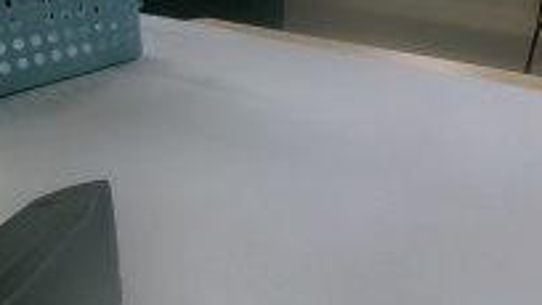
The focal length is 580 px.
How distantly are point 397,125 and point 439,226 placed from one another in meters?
0.126

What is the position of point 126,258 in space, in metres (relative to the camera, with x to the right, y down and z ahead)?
(-0.066, 0.049, 0.271)

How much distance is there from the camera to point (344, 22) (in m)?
1.790

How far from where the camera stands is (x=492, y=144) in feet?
1.175

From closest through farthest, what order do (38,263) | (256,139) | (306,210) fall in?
(38,263) < (306,210) < (256,139)

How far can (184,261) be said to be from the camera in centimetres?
26.7

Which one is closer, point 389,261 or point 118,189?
point 389,261

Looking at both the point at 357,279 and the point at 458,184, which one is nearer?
the point at 357,279

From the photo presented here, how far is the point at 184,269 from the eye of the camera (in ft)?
0.857

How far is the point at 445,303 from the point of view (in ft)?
0.747

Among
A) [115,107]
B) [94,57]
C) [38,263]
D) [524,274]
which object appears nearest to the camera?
[38,263]

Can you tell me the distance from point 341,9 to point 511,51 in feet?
1.760

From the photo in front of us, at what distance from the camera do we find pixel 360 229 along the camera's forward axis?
0.921 feet

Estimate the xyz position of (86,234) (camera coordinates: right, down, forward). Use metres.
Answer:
(-0.026, 0.012, 0.084)

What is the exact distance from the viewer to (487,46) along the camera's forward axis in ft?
5.020

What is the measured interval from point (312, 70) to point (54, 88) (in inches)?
8.56

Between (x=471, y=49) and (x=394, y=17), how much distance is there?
0.249 meters

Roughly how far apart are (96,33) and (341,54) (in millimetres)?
222

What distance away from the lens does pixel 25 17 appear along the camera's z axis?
0.475m

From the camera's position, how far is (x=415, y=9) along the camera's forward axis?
1.622 meters

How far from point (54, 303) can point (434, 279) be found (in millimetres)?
197

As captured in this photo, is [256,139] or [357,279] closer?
[357,279]

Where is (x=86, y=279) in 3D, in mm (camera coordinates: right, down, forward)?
(-26, 18, 84)
